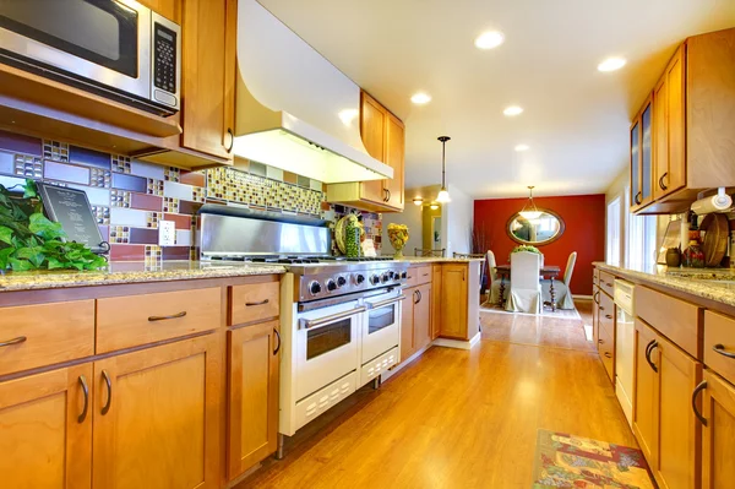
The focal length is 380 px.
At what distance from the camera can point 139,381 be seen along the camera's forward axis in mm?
1116

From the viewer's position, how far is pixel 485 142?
4.39 meters

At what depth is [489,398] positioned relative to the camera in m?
2.46

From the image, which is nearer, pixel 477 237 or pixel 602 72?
pixel 602 72

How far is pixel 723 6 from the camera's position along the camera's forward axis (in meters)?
1.86

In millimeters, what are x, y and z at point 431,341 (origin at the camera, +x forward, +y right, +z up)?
(3574, 604, -909)

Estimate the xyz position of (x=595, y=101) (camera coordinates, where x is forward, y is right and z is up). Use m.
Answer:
(3.12, 1.87, 1.17)

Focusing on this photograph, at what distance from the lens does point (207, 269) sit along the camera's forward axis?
1386 millimetres

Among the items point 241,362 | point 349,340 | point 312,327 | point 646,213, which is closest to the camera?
point 241,362

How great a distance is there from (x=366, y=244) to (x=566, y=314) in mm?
3949

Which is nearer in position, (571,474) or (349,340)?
(571,474)

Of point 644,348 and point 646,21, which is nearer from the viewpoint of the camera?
point 644,348

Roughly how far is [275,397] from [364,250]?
69.5 inches

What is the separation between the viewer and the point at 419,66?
2.59 meters

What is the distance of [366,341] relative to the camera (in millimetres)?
2285

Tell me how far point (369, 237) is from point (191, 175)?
1955mm

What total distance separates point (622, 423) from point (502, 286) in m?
4.52

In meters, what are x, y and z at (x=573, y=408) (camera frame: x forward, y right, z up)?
(2.32, 1.26, -1.00)

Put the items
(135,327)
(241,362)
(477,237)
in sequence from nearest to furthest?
(135,327), (241,362), (477,237)

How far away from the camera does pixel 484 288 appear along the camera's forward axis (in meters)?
8.91

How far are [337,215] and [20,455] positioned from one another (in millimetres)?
2416

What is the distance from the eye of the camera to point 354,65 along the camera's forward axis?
2619 mm

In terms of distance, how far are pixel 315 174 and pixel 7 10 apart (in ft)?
6.09
